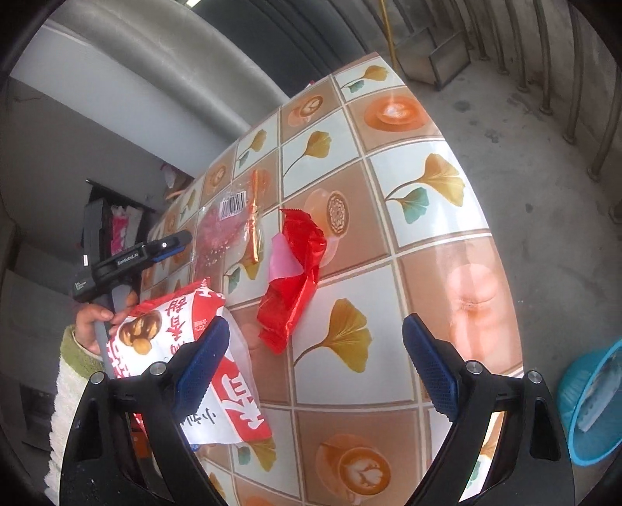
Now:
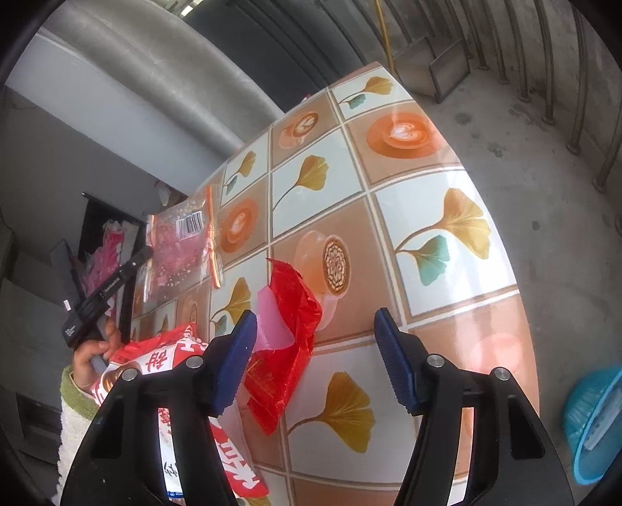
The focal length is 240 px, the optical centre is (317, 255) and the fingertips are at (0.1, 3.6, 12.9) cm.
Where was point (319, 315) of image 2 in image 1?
[324, 249]
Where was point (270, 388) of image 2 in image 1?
[281, 315]
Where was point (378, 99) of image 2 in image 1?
[374, 84]
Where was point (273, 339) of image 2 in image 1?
[284, 272]
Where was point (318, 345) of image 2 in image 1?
[322, 278]
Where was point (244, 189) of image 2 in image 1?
[256, 161]
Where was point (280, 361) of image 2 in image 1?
[290, 291]
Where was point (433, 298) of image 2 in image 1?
[416, 233]
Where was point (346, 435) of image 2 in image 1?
[347, 356]
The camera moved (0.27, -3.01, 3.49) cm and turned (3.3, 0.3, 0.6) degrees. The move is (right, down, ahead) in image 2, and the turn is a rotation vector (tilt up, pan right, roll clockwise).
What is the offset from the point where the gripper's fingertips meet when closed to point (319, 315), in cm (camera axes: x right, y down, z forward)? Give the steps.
In image 1: (324, 249)
Lens distortion: small
Without the rotation = (324, 249) rotated by (-3.3, -0.3, -0.6) degrees = (323, 263)
Disparity in y = 263 - 315 = -52 px
Pixels from centre = 263 - 255 = 8 px
Depth = (focal length * move down - pixels from centre * move ahead) / disparity = (240 * (-3.01) - 8 * 3.49) / (-52) = (-722.4 - 27.92) / (-52) = -750.32 / (-52) = 14.4 cm
Right of the camera = (x - centre x) * depth / focal length = (319 - 317) * 14.4 / 240 = 0.1 cm
Down from the camera = (y - centre y) * depth / focal length = (315 - 255) * 14.4 / 240 = 3.6 cm
From the fingertips = (right, down, depth) - fingertips = (0.1, 3.6, 14.4) - (0.1, 3.6, 12.9) = (0.0, 0.0, 1.5) cm
Between the fingers? maybe
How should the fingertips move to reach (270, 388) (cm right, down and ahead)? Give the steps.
In image 1: (281, 315)
Lens distortion: too large to triangulate
Depth by eye ≈ 13.1 cm
Right of the camera ≈ -2.9 cm
Down from the camera ≈ 8.3 cm
From the fingertips = (right, down, depth) - fingertips = (-2.9, 8.3, 13.1) - (0.1, 3.6, 12.9) = (-3.0, 4.7, 0.2) cm
Between the fingers? no
